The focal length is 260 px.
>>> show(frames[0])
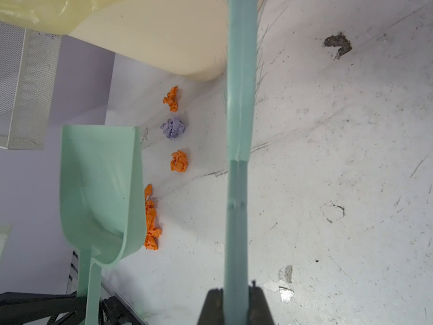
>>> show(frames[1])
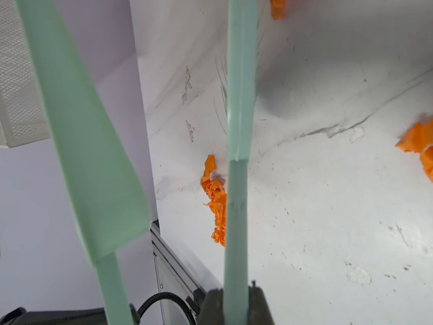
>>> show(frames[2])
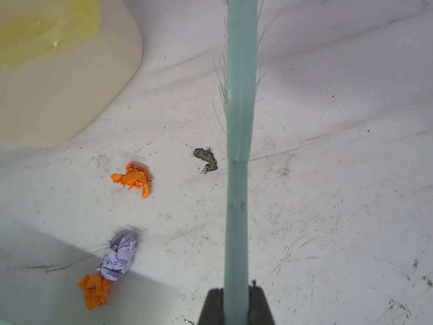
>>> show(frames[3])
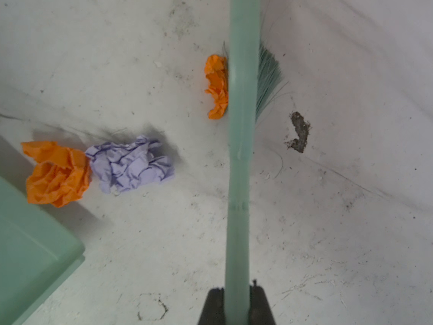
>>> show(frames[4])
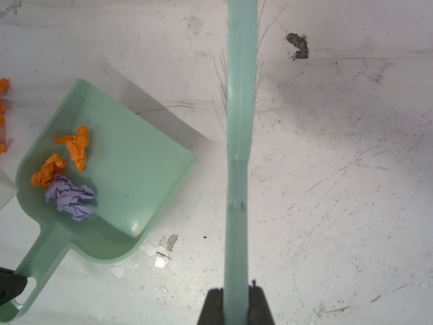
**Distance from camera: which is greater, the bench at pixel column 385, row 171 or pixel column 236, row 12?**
The bench at pixel column 385, row 171

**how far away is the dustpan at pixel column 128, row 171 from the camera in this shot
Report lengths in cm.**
27.1 cm

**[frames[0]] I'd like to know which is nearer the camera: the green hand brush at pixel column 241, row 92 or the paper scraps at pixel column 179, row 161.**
The green hand brush

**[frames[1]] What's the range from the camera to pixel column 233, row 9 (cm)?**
8.5 cm

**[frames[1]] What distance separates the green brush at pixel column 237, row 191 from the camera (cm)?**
9.7 cm

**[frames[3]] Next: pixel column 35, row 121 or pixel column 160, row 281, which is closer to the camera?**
Pixel column 35, row 121

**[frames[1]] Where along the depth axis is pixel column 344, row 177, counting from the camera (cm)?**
16.8 cm

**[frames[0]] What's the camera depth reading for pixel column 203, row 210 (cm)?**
38.7 cm

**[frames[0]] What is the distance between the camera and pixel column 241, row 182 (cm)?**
9.9 cm

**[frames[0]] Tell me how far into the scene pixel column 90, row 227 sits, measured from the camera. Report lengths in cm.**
31.7 cm

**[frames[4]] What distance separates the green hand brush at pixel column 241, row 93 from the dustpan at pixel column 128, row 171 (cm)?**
21.0 cm

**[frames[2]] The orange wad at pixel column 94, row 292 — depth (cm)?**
28.9 cm

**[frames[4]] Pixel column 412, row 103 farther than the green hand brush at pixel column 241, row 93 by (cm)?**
15.9 cm

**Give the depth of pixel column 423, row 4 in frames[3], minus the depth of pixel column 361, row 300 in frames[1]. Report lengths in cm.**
5.7 cm

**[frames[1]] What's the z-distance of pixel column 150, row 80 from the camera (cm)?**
42.0 cm

